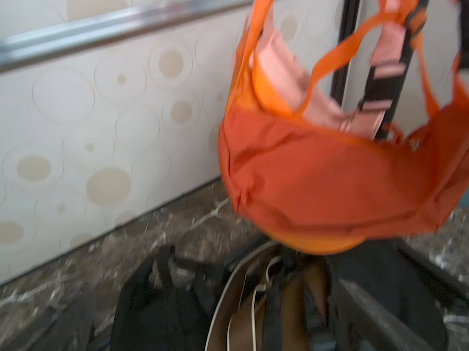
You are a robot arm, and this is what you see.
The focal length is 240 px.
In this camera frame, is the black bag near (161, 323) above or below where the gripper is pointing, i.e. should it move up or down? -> down
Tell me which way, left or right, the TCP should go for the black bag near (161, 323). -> left
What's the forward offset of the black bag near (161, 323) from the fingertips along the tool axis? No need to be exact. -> 18 centimeters
